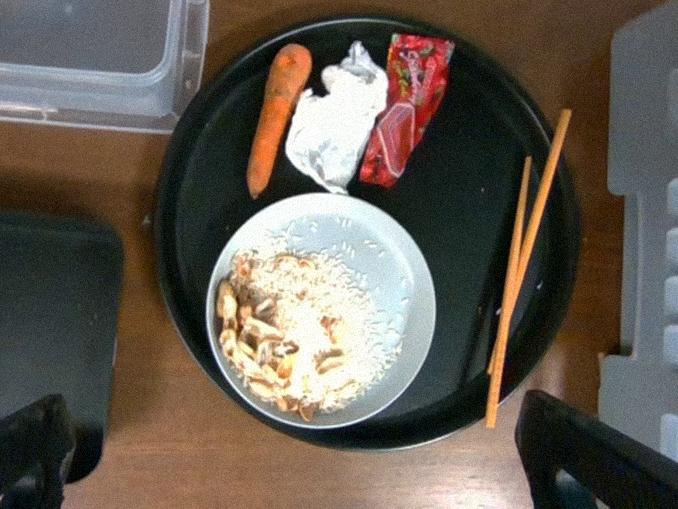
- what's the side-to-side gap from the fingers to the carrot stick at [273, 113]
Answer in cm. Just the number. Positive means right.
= -2.0
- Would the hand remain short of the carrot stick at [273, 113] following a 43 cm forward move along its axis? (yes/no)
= no
